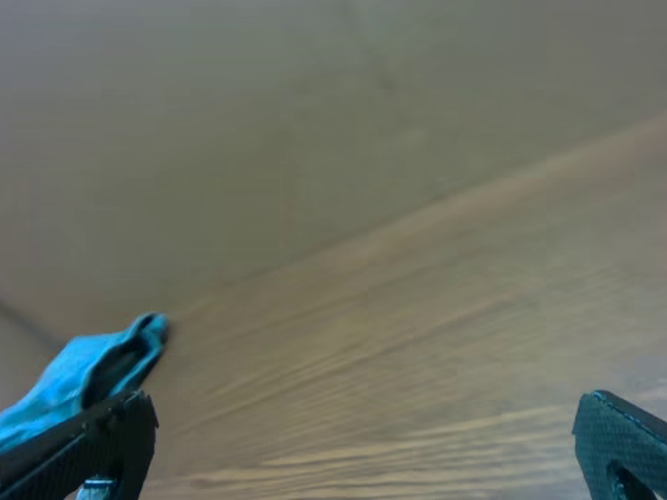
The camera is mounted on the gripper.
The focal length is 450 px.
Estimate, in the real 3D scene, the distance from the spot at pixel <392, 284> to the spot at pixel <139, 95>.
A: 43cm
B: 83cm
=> A
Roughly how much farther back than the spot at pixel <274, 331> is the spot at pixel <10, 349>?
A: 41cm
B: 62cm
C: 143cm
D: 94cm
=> A
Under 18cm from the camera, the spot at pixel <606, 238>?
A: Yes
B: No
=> B
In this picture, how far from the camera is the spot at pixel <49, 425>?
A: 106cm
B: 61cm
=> B
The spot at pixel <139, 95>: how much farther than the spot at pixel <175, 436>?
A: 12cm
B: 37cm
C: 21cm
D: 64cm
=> A
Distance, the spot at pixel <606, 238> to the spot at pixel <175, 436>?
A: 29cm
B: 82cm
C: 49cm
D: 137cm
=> C
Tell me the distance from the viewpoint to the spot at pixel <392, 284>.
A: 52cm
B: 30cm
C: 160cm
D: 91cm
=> A
